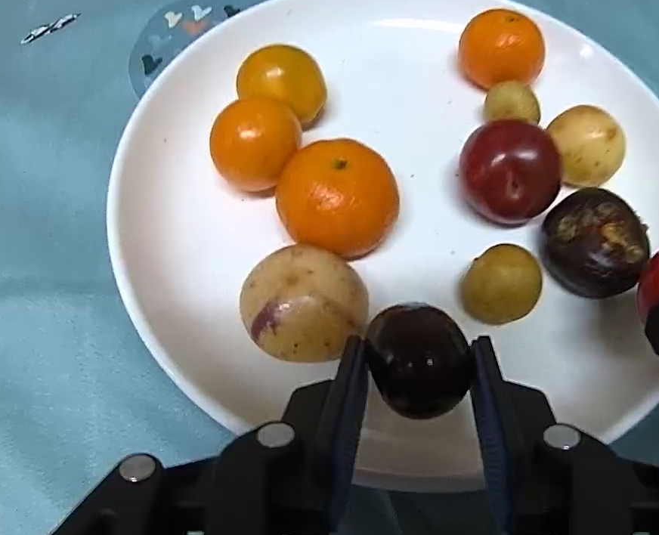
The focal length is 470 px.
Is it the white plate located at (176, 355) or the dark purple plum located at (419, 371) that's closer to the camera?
The dark purple plum, by the look of it.

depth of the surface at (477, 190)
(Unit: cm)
Estimated at 16.5 centimeters.

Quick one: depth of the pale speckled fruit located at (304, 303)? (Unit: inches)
Looks like 5.5 inches.

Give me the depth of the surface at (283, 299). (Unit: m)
Close to 0.139 meters.

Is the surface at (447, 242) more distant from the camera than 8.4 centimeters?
yep

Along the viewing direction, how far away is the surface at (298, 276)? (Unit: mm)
That's 141 millimeters.

